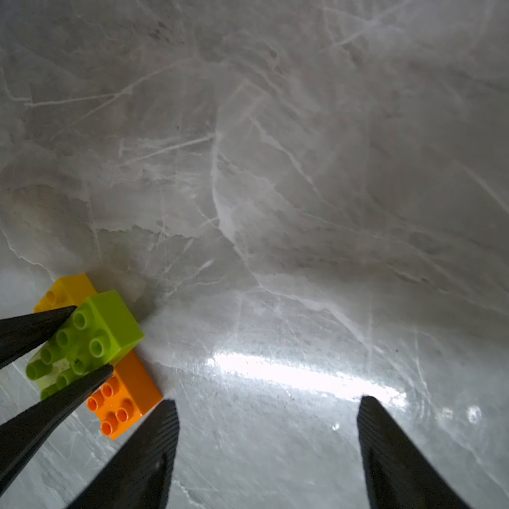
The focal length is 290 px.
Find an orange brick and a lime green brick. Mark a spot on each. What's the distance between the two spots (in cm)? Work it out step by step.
Orange brick: at (128, 395), depth ≈ 17.0 cm
Lime green brick: at (99, 333), depth ≈ 15.8 cm
Offset in the image plane ≈ 3.9 cm
Depth offset = 17.0 - 15.8 = 1.2 cm
Distance = sqrt(offset in the image plane^2 + depth offset^2) = sqrt(3.9^2 + 1.2^2) = 4.1 cm
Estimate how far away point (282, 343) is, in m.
0.150
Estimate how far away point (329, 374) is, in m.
0.143
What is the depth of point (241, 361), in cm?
16.1
